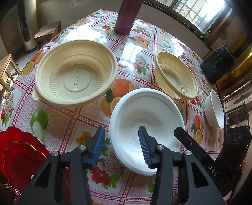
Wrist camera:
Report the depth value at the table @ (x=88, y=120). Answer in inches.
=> 6.0in
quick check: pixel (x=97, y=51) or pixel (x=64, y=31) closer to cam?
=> Pixel (x=97, y=51)
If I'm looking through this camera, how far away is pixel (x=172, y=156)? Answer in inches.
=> 2.4in
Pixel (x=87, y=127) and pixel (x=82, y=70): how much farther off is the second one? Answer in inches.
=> 1.4in
